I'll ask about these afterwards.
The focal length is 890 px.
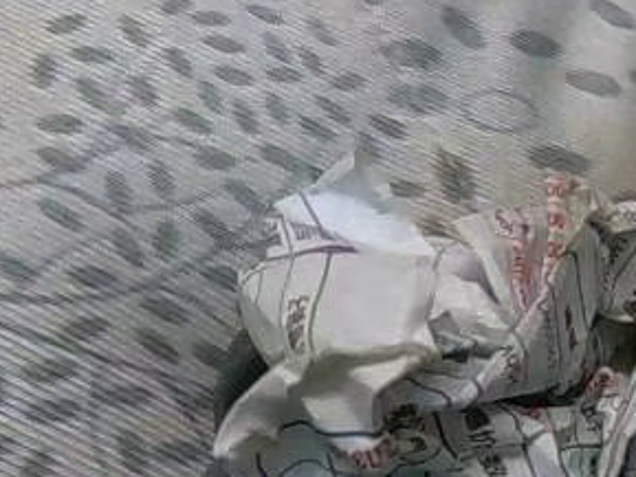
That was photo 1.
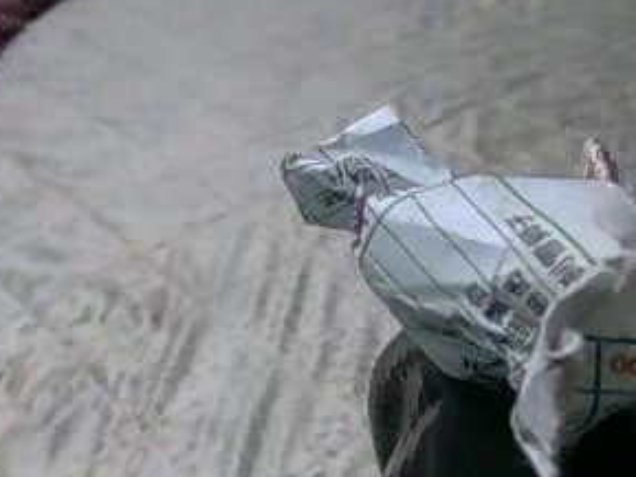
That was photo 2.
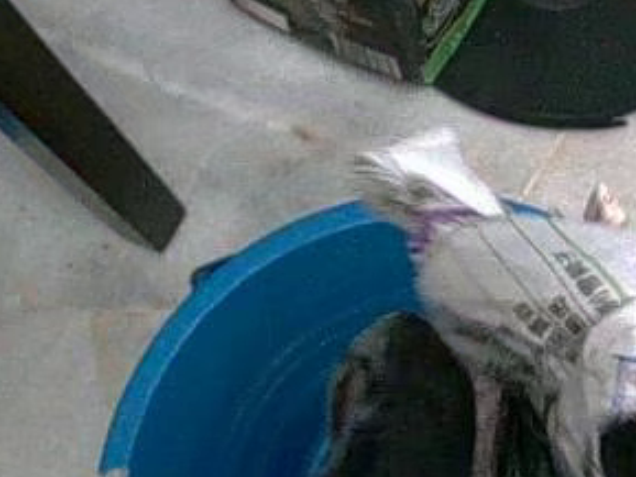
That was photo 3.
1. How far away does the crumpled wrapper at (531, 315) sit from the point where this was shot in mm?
About 76 millimetres
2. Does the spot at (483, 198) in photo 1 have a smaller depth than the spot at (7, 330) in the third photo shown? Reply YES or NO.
YES
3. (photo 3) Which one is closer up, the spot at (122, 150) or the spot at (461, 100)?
The spot at (122, 150)
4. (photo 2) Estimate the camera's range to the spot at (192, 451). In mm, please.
About 553 millimetres
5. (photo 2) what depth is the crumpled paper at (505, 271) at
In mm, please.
About 68 millimetres
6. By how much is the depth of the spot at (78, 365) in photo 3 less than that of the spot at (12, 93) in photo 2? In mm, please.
393 millimetres
